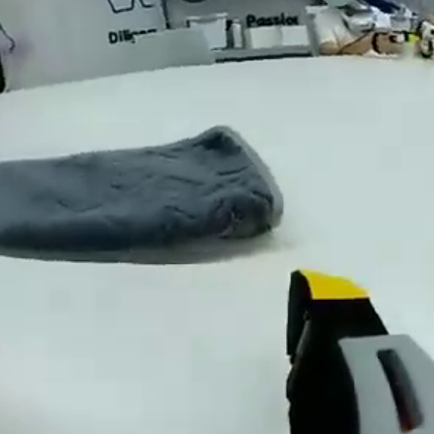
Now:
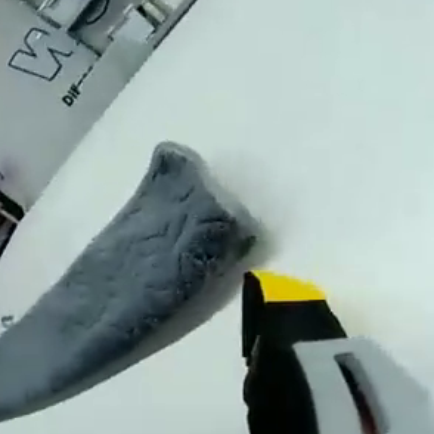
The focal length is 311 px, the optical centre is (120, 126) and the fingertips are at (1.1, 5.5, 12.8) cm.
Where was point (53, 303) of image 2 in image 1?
[34, 173]
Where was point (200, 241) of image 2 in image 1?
[242, 202]
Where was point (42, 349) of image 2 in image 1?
[5, 202]
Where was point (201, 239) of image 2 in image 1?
[243, 202]
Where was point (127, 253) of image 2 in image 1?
[147, 178]
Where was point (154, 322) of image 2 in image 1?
[160, 238]
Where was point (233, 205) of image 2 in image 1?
[276, 197]
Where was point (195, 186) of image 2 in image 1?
[241, 171]
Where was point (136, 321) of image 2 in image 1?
[140, 229]
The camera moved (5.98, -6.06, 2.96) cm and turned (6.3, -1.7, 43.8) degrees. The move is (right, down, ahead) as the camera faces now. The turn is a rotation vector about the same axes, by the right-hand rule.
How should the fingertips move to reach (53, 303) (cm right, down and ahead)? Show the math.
In image 1: (34, 173)
Lens distortion: too large to triangulate
Depth ≈ 28.6 cm
Right of the camera ≈ -7.0 cm
Down from the camera ≈ 18.8 cm
Offset = (right, down, depth) − fingertips = (-7.0, 18.8, 28.6) − (1.1, 5.5, 12.8) = (-8.1, 13.3, 15.8) cm
Between the fingers? no
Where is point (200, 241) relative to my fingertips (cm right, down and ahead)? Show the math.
In image 1: (242, 202)
Lens distortion: too large to triangulate
Depth ≈ 14.5 cm
Right of the camera ≈ 4.0 cm
Down from the camera ≈ 5.8 cm
Offset = (right, down, depth) − fingertips = (4.0, 5.8, 14.5) − (1.1, 5.5, 12.8) = (2.9, 0.3, 1.7) cm
Between the fingers? no
